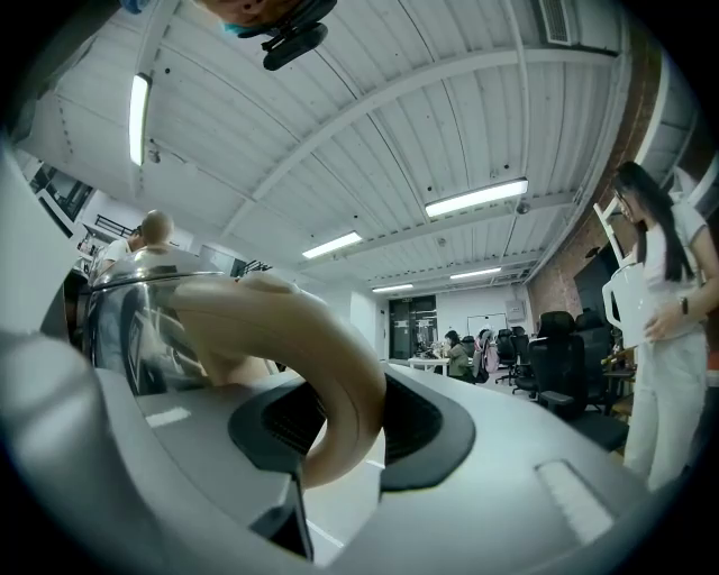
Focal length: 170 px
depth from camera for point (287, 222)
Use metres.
Around 2.68 meters.

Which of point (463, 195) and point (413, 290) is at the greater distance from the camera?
It's point (413, 290).

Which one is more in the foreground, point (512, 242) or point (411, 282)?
Going with point (512, 242).

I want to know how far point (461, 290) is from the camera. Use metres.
Depth: 4.58 meters.

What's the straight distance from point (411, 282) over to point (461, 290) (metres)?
I'd say 1.55 meters.

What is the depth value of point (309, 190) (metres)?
Roughly 2.07 meters from the viewpoint.

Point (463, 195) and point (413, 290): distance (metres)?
approx 3.67 meters

